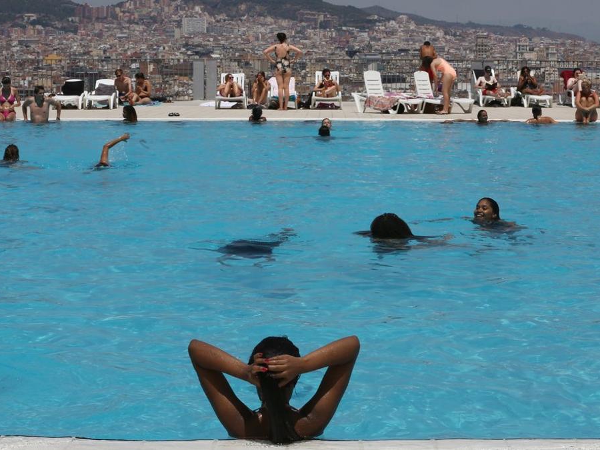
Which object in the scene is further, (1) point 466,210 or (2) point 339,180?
(2) point 339,180

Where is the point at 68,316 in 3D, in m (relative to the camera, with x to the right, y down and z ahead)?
(-1.57, 0.62, 6.62)

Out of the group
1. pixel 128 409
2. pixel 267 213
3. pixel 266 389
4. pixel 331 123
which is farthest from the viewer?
pixel 331 123

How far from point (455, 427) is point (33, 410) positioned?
220 centimetres

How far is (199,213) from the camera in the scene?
10.6 meters

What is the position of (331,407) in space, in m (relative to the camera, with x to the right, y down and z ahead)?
(0.12, 0.69, 3.67)

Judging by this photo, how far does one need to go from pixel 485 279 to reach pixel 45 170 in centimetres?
789

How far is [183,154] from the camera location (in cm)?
1530

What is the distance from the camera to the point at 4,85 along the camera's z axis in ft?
68.6

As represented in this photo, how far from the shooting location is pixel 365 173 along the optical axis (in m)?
13.5

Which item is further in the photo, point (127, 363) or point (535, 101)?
point (535, 101)

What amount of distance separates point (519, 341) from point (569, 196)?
5991 millimetres

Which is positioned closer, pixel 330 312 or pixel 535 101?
pixel 330 312

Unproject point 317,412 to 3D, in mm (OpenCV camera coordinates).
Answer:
(64, 708, 3660)

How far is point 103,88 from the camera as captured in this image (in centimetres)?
2347

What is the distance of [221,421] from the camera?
147 inches

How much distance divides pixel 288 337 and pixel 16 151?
29.0 feet

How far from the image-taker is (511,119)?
1923cm

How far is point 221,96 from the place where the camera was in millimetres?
22635

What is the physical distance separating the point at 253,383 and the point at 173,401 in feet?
6.16

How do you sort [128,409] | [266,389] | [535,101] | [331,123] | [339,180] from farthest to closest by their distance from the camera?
[535,101], [331,123], [339,180], [128,409], [266,389]

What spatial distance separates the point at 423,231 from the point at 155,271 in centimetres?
298

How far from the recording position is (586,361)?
565 cm
